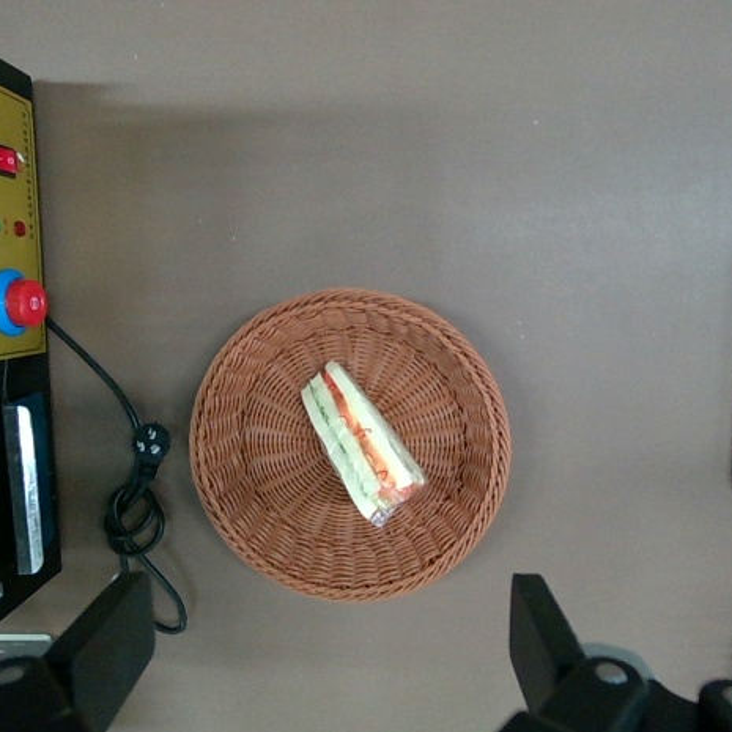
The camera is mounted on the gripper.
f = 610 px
**I'm wondering whether the basket seen at column 274, row 496 is less wide than 100 millimeters. Write 1 for yes and 0 for no.**
0

